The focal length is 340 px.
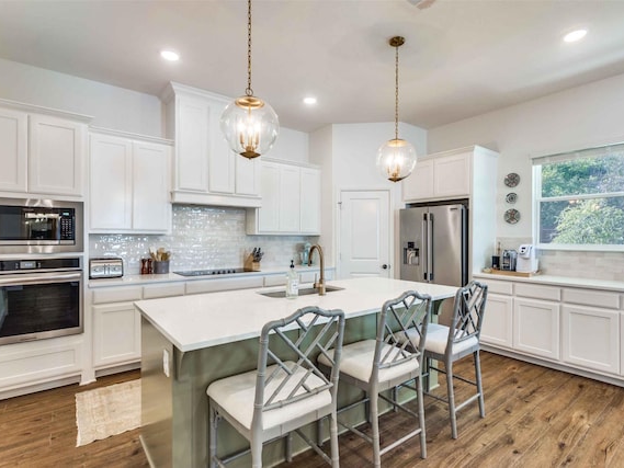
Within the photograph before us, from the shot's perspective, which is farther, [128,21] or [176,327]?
[128,21]

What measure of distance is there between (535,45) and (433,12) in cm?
108

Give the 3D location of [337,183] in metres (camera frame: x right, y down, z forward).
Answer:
(0.37, -0.73, 4.92)

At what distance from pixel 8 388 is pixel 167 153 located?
2.49 metres

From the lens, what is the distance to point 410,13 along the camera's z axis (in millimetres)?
2484

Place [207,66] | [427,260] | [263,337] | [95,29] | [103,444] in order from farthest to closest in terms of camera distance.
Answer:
[427,260] → [207,66] → [95,29] → [103,444] → [263,337]

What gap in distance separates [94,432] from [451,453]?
7.76 feet

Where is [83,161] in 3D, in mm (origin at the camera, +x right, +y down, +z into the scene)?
(-2042, -649, 3149)

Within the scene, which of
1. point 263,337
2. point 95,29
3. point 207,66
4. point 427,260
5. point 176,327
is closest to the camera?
point 263,337

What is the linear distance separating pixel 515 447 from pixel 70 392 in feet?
11.3

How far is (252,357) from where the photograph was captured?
1.90 meters

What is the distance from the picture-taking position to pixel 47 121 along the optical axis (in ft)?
9.82

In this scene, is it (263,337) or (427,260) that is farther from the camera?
(427,260)

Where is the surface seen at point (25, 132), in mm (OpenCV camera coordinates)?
(-2347, -838, 2900)

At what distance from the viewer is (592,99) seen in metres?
3.57

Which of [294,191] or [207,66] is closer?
[207,66]

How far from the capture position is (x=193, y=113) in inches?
154

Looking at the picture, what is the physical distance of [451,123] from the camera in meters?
4.92

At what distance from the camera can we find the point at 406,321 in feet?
6.76

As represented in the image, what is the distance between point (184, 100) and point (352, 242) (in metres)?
2.79

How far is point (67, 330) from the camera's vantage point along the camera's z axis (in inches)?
119

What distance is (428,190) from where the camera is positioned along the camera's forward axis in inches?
181

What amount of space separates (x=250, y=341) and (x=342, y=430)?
1004mm
